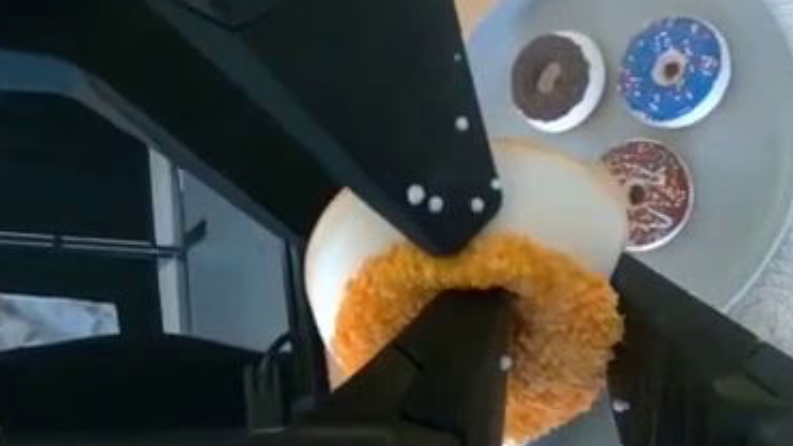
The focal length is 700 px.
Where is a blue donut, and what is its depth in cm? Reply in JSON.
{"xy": [676, 61], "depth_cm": 30.4}
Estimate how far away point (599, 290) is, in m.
0.092
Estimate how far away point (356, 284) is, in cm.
9.4
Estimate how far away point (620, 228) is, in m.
0.099
